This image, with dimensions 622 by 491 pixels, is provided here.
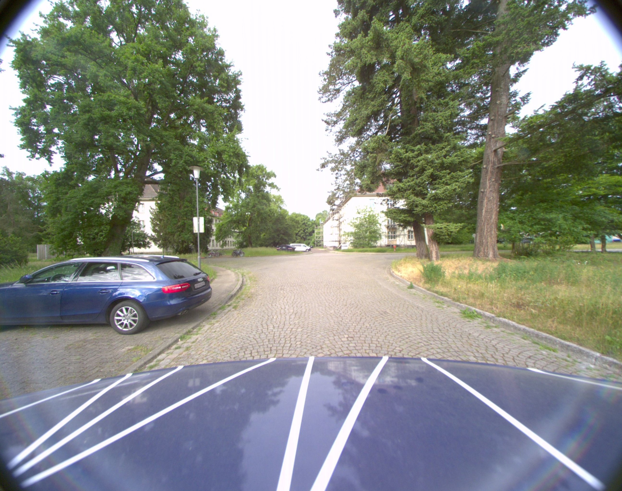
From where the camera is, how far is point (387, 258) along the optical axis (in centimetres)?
2338

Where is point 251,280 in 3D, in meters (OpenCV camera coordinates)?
(-3.11, 1.65, 11.24)

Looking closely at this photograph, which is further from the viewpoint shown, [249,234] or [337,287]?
[249,234]

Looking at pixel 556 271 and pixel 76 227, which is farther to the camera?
pixel 76 227

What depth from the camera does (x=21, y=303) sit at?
3957mm

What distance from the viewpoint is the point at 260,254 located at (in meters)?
34.6

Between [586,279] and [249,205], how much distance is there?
5850 cm

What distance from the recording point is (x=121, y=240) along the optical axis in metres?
19.4

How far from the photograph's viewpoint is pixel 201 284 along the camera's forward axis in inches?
199

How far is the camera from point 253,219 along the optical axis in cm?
5284

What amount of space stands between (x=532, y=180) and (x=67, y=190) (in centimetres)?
3448

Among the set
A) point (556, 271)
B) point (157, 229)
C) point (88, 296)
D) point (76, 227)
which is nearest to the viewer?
point (88, 296)

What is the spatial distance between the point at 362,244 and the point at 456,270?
30447mm

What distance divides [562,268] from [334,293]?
27.2 feet

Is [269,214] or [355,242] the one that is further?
[269,214]

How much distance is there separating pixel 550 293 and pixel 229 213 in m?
52.2

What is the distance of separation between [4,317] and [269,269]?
11.7 m

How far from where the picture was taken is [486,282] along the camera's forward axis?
6.31m

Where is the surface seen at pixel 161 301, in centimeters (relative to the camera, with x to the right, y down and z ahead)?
(-280, 99, 405)

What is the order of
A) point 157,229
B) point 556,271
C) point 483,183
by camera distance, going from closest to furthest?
point 556,271 → point 483,183 → point 157,229

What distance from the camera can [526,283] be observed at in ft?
22.3

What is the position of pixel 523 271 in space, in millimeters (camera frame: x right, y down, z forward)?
(7202, 822, 7446)

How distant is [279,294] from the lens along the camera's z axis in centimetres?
770
